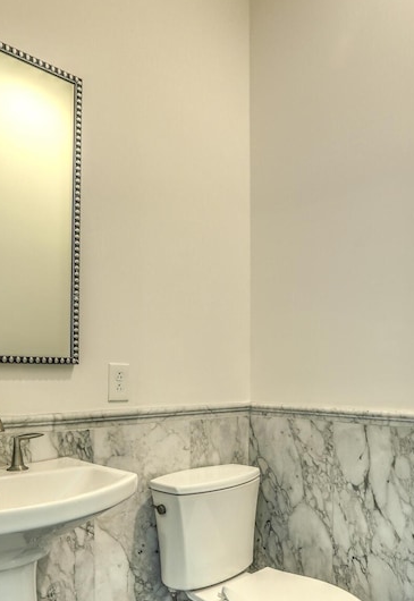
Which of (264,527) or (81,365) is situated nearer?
(81,365)

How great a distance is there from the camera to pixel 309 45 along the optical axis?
6.83ft

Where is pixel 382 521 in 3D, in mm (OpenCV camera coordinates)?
(584, 731, 1573)

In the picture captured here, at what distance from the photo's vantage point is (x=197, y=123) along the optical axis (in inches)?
81.0

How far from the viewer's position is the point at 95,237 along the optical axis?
1.65 metres

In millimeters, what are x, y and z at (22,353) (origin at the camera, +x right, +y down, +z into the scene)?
(-523, 154, 1411)

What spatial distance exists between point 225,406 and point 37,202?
3.27 ft

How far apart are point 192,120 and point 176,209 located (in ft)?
1.19

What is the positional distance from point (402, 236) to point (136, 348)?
0.95 metres

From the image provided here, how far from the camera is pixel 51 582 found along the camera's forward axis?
134 cm

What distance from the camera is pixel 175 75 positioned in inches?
78.7

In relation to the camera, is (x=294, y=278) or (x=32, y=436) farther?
(x=294, y=278)

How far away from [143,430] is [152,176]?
886 mm

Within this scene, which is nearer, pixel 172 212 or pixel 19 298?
pixel 19 298

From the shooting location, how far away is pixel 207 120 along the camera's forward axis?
2.09 m

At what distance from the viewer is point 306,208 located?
1991 millimetres

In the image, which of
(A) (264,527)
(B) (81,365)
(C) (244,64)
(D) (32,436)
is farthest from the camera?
(C) (244,64)

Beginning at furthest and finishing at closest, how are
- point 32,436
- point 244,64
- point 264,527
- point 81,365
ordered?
point 244,64 > point 264,527 > point 81,365 > point 32,436

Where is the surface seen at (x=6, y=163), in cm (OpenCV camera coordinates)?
(-56, -36, 147)

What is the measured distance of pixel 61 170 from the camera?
5.18ft

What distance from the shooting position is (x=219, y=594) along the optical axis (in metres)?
1.49

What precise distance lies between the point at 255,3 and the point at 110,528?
217 cm

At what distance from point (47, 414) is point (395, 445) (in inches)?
43.3
